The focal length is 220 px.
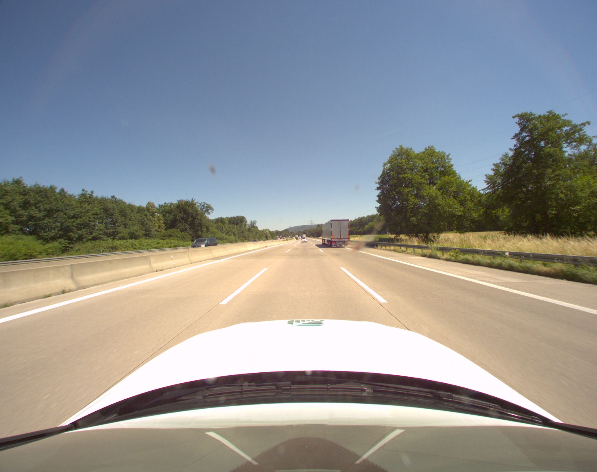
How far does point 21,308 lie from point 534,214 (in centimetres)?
3702

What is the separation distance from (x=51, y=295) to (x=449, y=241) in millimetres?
21687

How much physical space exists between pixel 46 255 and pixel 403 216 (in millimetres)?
43248

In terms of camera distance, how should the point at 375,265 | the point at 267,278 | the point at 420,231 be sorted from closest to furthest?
the point at 267,278 < the point at 375,265 < the point at 420,231

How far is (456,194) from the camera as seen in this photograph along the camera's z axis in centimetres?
2650

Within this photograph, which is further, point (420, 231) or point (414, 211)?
point (414, 211)

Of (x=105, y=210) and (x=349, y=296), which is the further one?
(x=105, y=210)

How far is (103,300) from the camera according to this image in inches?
225

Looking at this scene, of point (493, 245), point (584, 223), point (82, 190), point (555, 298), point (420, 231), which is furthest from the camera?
point (82, 190)

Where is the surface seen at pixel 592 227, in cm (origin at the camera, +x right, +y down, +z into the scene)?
(2674, -63, 2058)

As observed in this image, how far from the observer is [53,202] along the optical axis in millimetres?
44961

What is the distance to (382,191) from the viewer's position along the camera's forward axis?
31155 mm

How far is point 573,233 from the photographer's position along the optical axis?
22.8 m

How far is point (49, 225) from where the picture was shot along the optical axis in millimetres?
43419

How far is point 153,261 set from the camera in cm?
1078

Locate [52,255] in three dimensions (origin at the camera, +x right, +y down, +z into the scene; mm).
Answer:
(-30099, 2516, 26908)

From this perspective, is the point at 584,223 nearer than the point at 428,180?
Yes

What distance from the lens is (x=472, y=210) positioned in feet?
92.9

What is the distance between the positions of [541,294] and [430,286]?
243 centimetres

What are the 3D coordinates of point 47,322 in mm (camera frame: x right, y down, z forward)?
(-4869, 1651, 4264)

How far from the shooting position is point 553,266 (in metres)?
7.88

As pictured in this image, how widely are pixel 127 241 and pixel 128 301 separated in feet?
143

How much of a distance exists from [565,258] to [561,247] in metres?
2.61
